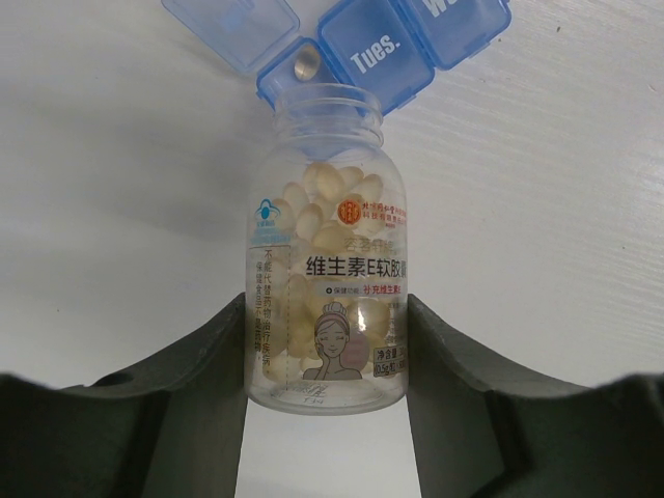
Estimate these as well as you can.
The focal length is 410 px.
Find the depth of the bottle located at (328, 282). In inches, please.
4.2 in
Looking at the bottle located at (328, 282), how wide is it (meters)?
0.047 m
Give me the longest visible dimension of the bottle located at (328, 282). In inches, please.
3.6 in
